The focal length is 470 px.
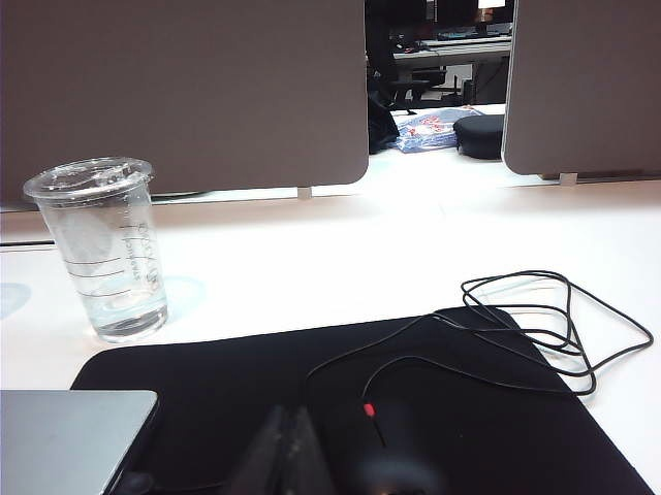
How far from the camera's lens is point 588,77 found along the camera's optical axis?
649mm

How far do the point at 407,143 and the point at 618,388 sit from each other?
715 mm

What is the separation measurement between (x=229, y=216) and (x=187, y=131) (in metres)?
0.139

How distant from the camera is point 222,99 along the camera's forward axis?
2.195 ft

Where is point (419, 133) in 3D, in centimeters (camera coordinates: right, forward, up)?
(17.8, 100.4, 24.1)

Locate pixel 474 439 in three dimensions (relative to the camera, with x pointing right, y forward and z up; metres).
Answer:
(0.085, 0.291, -0.120)

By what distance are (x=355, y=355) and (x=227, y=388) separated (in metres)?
0.101

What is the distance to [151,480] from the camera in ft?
0.870

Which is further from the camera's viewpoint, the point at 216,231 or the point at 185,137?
the point at 185,137

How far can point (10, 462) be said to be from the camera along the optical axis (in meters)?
0.271

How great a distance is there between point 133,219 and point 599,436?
0.363 m

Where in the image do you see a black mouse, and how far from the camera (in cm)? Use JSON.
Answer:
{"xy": [398, 458], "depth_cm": 25.1}

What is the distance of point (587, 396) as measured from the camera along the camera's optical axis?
326mm

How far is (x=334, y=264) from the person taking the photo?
1.737 feet

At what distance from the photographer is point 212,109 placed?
677 mm

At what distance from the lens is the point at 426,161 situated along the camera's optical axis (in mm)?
893

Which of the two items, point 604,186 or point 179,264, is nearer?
point 179,264

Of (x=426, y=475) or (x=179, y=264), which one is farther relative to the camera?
(x=179, y=264)
